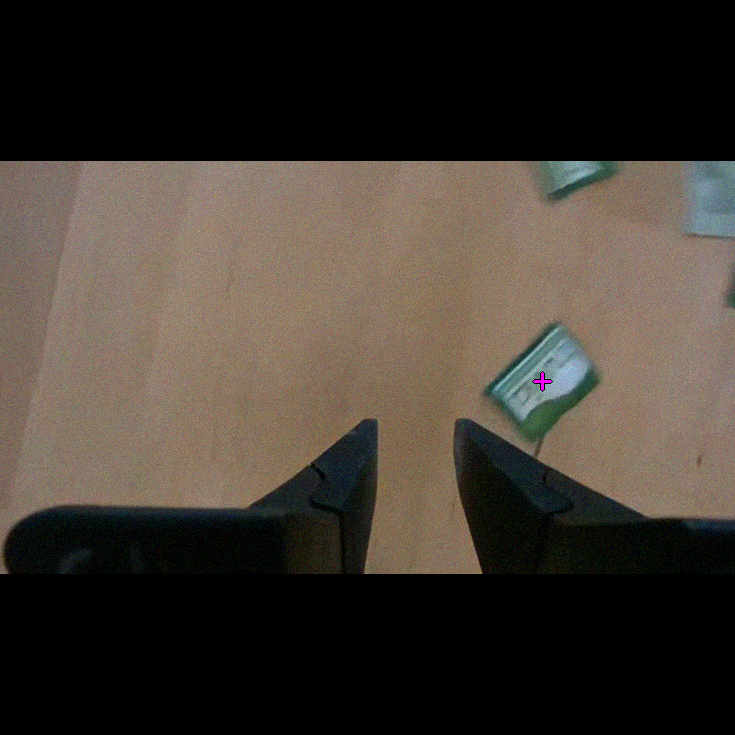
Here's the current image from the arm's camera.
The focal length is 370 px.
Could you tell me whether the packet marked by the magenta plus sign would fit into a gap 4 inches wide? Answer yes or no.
yes
